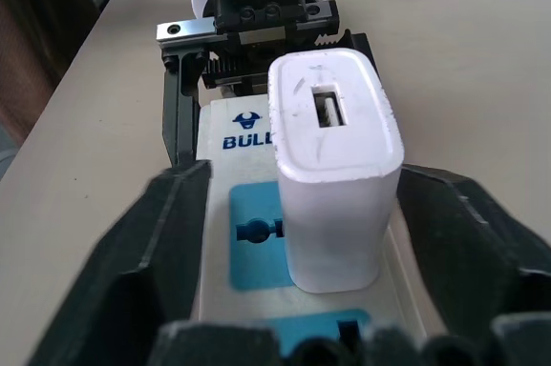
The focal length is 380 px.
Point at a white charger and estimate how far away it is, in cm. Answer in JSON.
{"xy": [337, 167], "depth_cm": 7.7}
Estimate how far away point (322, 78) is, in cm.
9.6
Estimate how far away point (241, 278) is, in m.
0.100
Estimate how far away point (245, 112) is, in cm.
14.0
